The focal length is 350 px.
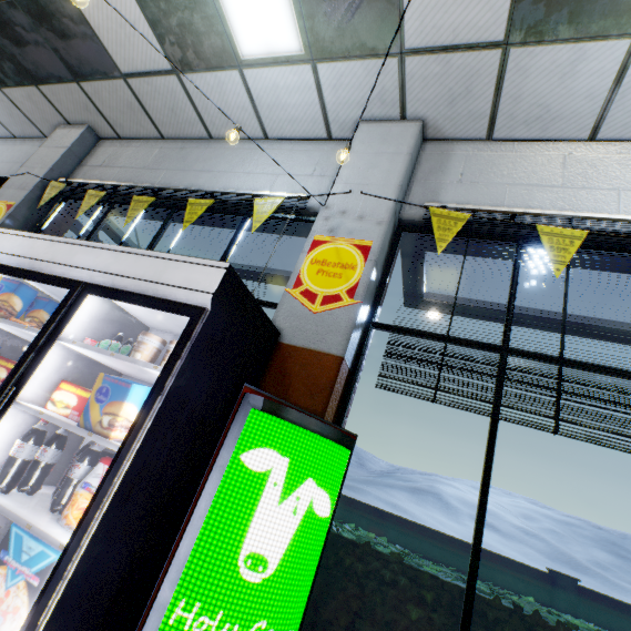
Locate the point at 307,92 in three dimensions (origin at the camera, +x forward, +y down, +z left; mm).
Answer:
(3957, -2436, 80)

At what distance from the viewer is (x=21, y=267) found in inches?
104

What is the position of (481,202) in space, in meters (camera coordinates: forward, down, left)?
(3.36, -1.06, -1.57)

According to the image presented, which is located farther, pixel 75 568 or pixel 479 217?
pixel 479 217

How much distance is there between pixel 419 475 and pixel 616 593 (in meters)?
38.6

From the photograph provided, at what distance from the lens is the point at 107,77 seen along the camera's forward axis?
472cm

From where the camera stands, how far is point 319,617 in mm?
2278

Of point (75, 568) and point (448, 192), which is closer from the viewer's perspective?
point (75, 568)

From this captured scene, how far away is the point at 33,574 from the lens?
1624 millimetres

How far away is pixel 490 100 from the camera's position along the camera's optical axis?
11.1ft

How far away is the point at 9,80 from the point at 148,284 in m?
5.78

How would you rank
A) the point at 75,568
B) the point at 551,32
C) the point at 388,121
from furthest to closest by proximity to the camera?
the point at 388,121, the point at 551,32, the point at 75,568

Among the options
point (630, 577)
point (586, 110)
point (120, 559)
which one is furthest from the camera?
point (630, 577)

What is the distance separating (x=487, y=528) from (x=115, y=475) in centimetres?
4712

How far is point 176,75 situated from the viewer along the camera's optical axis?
14.3 feet

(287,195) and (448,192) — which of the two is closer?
(448,192)

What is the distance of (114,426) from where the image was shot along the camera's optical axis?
1.83m

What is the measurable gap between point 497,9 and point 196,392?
362 centimetres

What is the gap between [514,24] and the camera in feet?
9.42

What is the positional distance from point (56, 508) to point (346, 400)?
6.30 ft

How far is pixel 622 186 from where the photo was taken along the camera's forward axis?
307 centimetres

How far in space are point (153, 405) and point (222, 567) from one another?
82cm

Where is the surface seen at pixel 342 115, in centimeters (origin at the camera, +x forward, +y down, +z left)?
(405, -224, -30)
